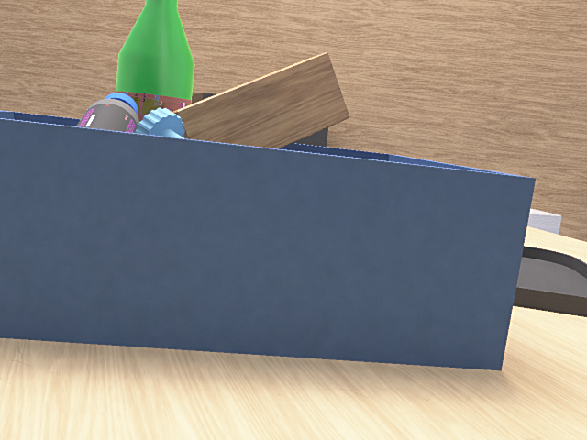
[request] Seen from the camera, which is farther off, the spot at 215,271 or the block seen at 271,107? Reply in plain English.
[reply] The block seen at 271,107, it's more distant.
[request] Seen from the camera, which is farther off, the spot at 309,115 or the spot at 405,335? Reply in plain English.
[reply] The spot at 309,115, it's more distant.
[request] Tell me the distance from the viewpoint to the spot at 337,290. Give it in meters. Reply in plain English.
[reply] That's 0.350 m.
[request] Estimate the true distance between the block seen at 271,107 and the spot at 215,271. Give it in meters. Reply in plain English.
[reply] I'd say 0.189 m.
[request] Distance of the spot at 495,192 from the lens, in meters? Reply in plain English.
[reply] The camera is 0.355 m from the spot at 495,192.
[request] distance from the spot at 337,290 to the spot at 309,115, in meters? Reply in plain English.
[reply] Looks like 0.194 m.
